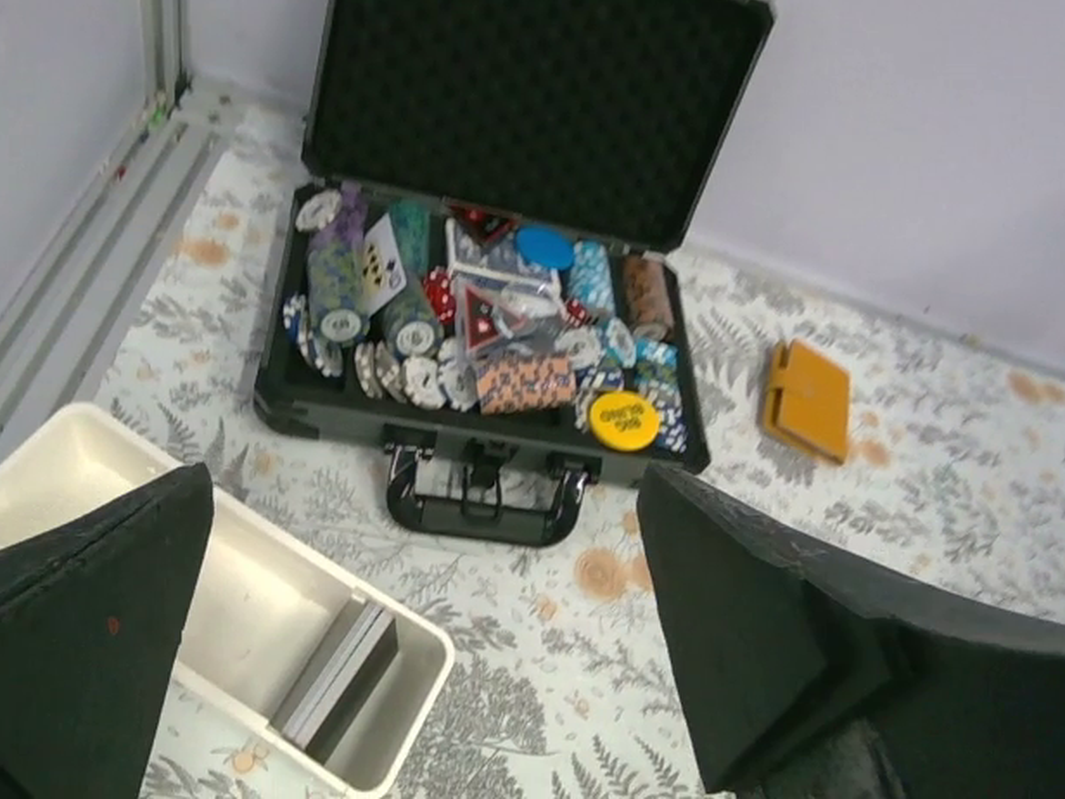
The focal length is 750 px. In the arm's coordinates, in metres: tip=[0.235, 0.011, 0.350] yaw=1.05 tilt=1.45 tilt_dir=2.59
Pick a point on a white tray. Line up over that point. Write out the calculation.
White tray: at (272, 595)
Where the gripper would land: (294, 720)
Offset right in the picture ≈ -0.018 m
Offset up in the picture ≈ 0.078 m
Picture right, in the arm's axes = (cos(yaw), sin(yaw)) = (cos(1.05), sin(1.05)) = (0.498, 0.867)
Picture up, in the arm's axes = (-sin(yaw), cos(yaw)) = (-0.867, 0.498)
Move = offset right × picture right + offset up × picture up = -0.018 × (0.498, 0.867) + 0.078 × (-0.867, 0.498) = (-0.077, 0.023) m
Target = tip + move = (0.235, 0.011) + (-0.077, 0.023) = (0.158, 0.034) m
Distance to move = √((-0.077)² + 0.023²) = 0.080 m
Lined up to begin with (within 0.02 m)? 0.080 ≥ 0.02, so no
